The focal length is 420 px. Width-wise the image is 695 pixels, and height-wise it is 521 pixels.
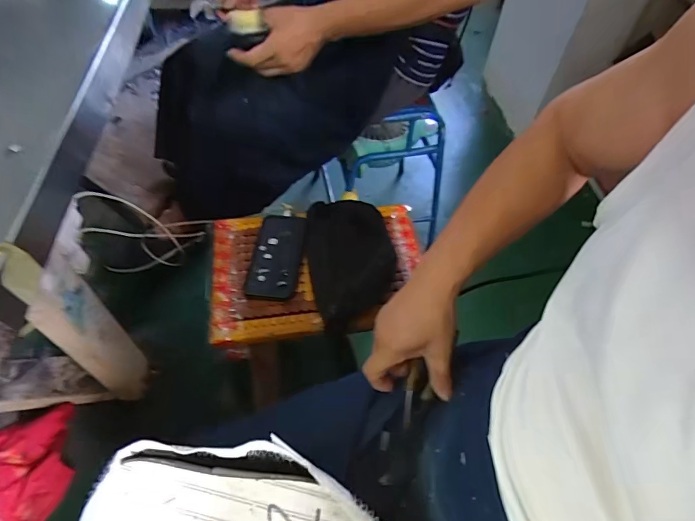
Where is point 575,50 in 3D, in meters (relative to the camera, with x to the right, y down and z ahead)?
(0.726, -0.669, 1.339)

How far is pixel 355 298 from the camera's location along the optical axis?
25.05 inches

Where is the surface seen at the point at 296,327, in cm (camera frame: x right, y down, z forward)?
(-7.7, 10.2, 63.7)

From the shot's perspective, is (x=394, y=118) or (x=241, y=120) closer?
(x=241, y=120)

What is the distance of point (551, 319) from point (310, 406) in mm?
285

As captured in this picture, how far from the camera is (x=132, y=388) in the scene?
38.03 inches

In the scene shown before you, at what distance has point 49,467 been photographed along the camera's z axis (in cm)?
88.5

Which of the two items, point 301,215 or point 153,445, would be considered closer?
point 153,445

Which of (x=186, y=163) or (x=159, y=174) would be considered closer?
(x=186, y=163)

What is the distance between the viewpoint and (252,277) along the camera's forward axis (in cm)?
67.2

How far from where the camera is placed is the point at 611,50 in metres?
1.35

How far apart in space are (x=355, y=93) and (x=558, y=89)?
0.95m

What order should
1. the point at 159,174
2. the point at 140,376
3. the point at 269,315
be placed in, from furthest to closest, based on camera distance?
the point at 159,174 → the point at 140,376 → the point at 269,315

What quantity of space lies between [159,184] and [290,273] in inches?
34.06

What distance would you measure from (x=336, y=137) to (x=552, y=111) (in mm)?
624

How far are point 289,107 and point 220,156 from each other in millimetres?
211

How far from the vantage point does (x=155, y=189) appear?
133.1cm

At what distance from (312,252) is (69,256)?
41.2 cm

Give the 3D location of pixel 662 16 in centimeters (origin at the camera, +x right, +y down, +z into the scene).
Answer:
(96.0, -74.6, 128.4)

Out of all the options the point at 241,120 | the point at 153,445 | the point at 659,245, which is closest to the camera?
the point at 659,245

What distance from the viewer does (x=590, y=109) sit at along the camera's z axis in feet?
1.15

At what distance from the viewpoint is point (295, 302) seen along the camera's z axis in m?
0.65

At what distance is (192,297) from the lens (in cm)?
123.3
